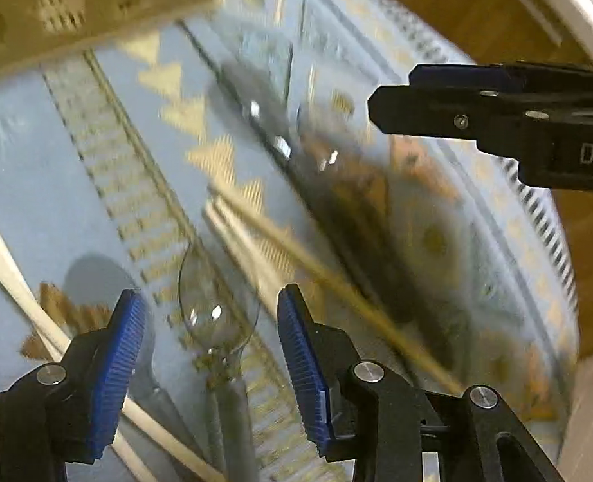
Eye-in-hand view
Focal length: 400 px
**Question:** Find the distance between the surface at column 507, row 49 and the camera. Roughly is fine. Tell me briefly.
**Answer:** 28 in.

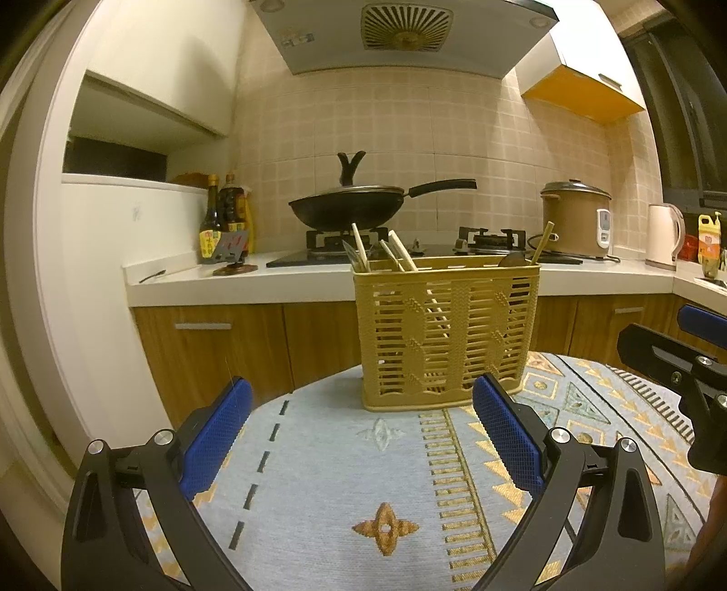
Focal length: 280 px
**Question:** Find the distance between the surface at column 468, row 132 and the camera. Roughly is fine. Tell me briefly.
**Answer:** 35 in.

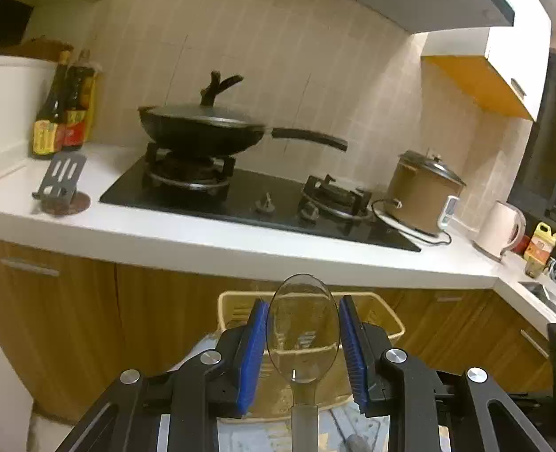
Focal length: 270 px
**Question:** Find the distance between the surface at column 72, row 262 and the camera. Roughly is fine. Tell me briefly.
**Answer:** 13 in.

